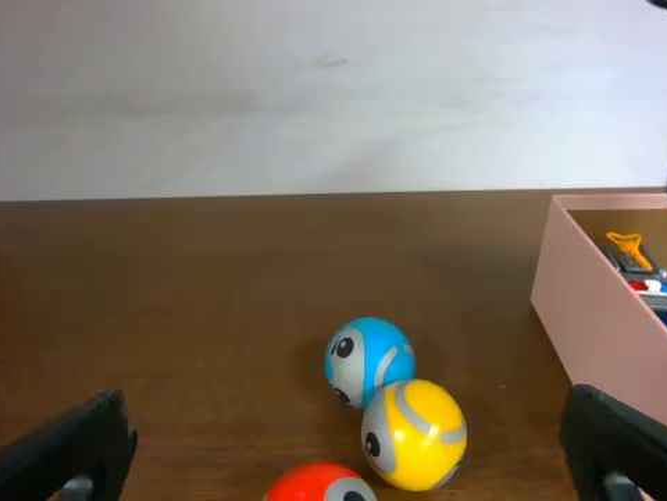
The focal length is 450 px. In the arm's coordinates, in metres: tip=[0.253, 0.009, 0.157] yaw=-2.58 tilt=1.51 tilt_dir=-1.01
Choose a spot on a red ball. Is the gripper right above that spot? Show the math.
Red ball: pixel (317, 480)
Spot straight below the gripper: below the image
Error right in the image ≈ -0.018 m
Error up in the image ≈ 0.059 m
Image right, in the arm's axes = (cos(yaw), sin(yaw)) = (cos(-2.58), sin(-2.58)) = (-0.846, -0.533)
Image up, in the arm's axes = (-sin(yaw), cos(yaw)) = (0.533, -0.846)
Move = error right × image right + error up × image up = -0.018 × (-0.846, -0.533) + 0.059 × (0.533, -0.846) = (0.047, -0.040) m
Goal = tip + move = (0.253, 0.009) + (0.047, -0.040) = (0.300, -0.031) m
Length of the move = √(0.047² + (-0.040)²) = 0.062 m
Lined up (within 0.02 m)? 0.062 ≥ 0.02, so no
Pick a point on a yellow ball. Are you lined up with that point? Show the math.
Yellow ball: pixel (413, 419)
Spot straight below the gripper: below the image
Error right in the image ≈ 0.029 m
Error up in the image ≈ 0.093 m
Image right, in the arm's axes = (cos(yaw), sin(yaw)) = (cos(-2.58), sin(-2.58)) = (-0.846, -0.533)
Image up, in the arm's axes = (-sin(yaw), cos(yaw)) = (0.533, -0.846)
Move = error right × image right + error up × image up = 0.029 × (-0.846, -0.533) + 0.093 × (0.533, -0.846) = (0.025, -0.094) m
Goal = tip + move = (0.253, 0.009) + (0.025, -0.094) = (0.278, -0.085) m
Length of the move = √(0.025² + (-0.094)²) = 0.097 m
Lined up (within 0.02 m)? 0.097 ≥ 0.02, so no
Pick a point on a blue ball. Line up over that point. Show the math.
Blue ball: pixel (370, 356)
Spot straight below the gripper: below the image
Error right in the image ≈ 0.009 m
Error up in the image ≈ 0.142 m
Image right, in the arm's axes = (cos(yaw), sin(yaw)) = (cos(-2.58), sin(-2.58)) = (-0.846, -0.533)
Image up, in the arm's axes = (-sin(yaw), cos(yaw)) = (0.533, -0.846)
Move = error right × image right + error up × image up = 0.009 × (-0.846, -0.533) + 0.142 × (0.533, -0.846) = (0.068, -0.125) m
Goal = tip + move = (0.253, 0.009) + (0.068, -0.125) = (0.321, -0.116) m
Length of the move = √(0.068² + (-0.125)²) = 0.142 m
Lined up before the move (within 0.02 m)? 0.142 ≥ 0.02, so no
